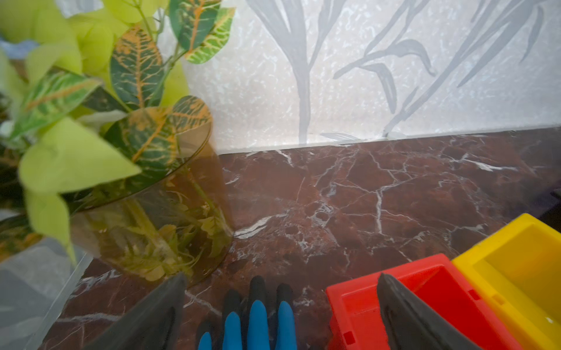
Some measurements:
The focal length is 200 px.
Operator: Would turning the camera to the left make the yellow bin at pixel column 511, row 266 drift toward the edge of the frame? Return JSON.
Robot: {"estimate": "yes"}
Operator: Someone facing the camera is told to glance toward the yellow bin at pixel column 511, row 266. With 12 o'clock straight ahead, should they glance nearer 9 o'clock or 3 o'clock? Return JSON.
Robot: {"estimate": "9 o'clock"}
